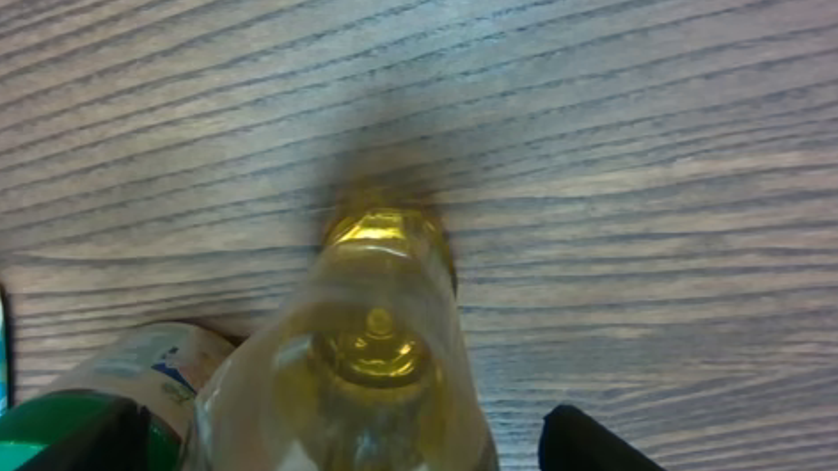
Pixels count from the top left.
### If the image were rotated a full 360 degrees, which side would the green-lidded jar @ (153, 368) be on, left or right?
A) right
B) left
B)

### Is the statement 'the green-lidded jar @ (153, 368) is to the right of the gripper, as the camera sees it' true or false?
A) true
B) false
B)

